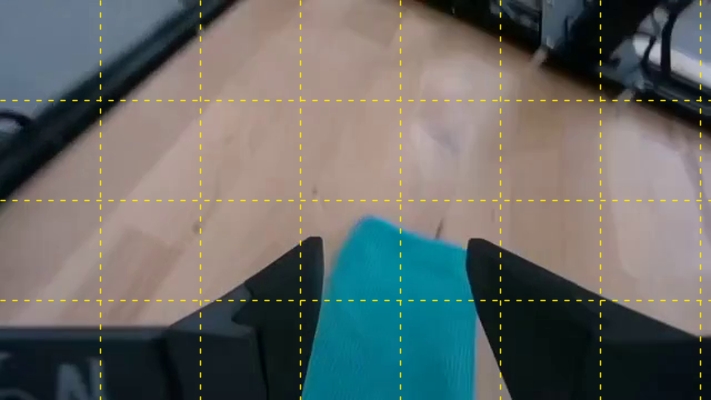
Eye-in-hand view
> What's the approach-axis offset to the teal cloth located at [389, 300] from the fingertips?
76 mm
